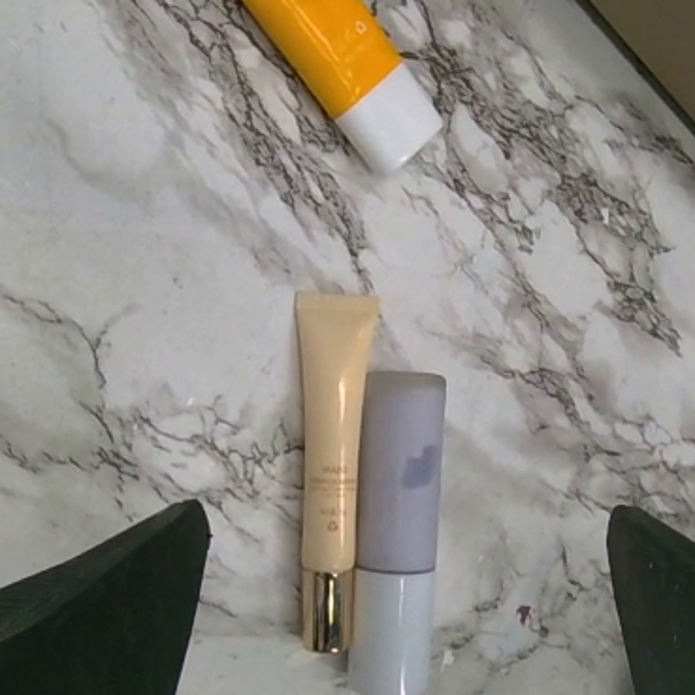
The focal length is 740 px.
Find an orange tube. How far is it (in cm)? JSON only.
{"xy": [324, 44], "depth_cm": 24.7}
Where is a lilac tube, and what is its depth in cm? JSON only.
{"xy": [396, 515], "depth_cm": 26.0}
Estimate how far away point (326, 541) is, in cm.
25.6
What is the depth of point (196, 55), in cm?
23.9
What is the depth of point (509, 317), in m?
0.327
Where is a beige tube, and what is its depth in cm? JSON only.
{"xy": [332, 439], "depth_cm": 25.7}
